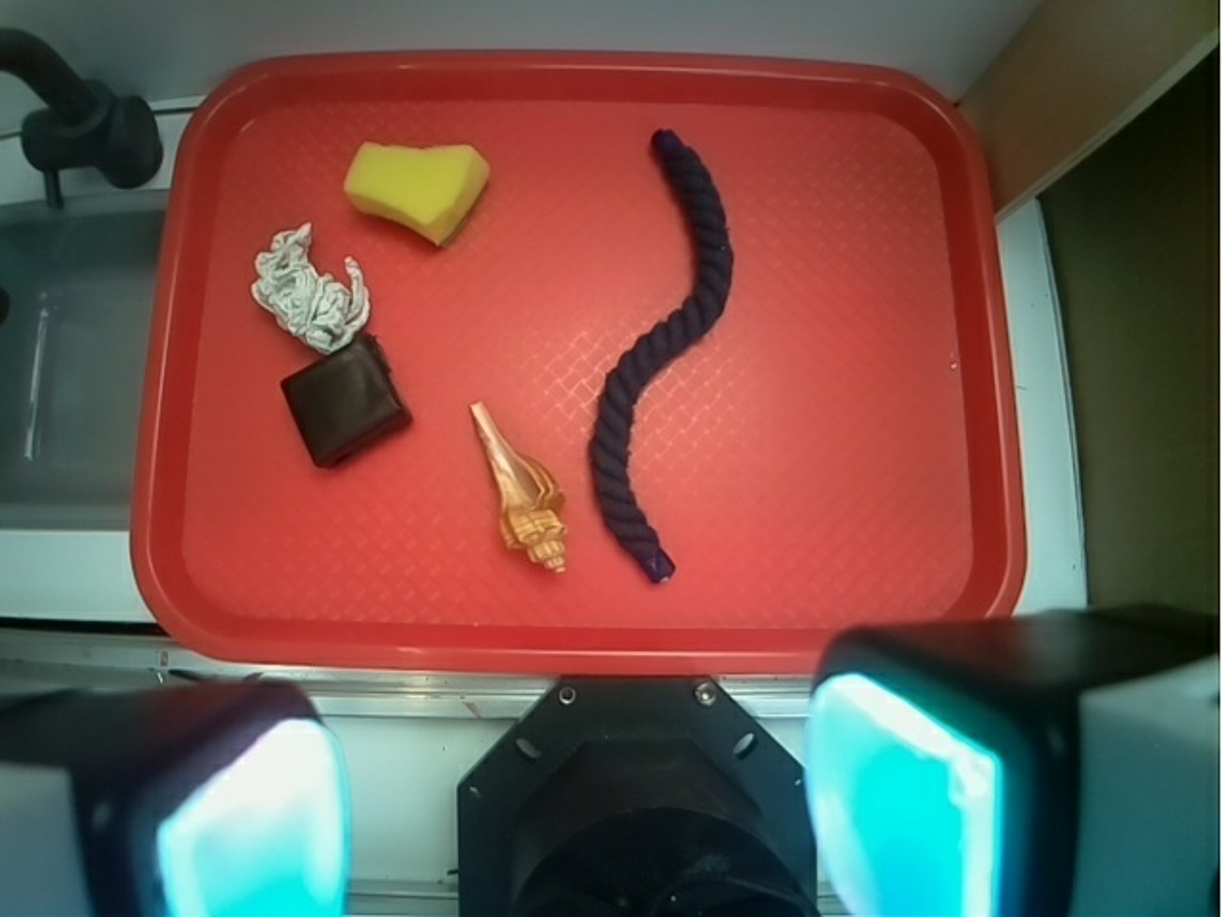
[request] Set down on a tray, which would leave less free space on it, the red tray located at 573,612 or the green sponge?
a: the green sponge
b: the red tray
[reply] b
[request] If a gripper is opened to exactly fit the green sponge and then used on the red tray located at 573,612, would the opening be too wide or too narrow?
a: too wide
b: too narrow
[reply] b
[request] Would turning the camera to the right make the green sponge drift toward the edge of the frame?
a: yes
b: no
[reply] a
